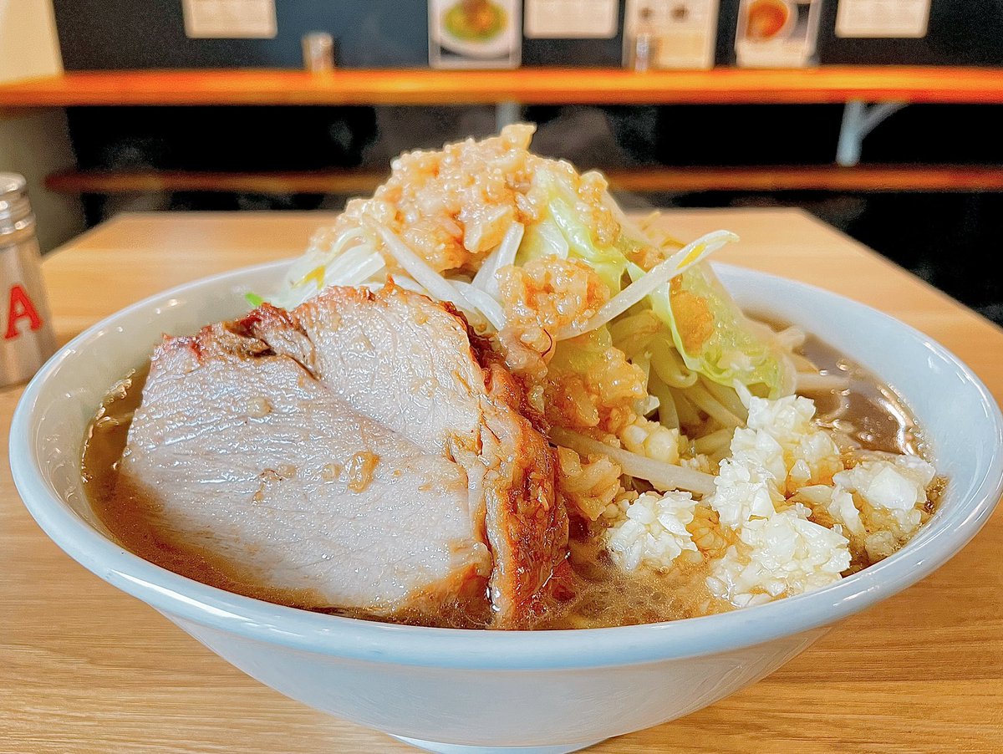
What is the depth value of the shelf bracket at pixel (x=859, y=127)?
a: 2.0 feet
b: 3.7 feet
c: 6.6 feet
c: 6.6 feet
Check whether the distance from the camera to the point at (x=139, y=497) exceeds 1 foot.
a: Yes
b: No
a: Yes
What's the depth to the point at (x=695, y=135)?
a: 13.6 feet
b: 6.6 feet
b: 6.6 feet
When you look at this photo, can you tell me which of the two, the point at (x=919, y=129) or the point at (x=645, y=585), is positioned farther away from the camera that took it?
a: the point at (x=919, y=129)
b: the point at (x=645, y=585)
a: the point at (x=919, y=129)
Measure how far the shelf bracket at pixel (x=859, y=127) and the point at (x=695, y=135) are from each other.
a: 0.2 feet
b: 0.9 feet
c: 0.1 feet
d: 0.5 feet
b: 0.9 feet
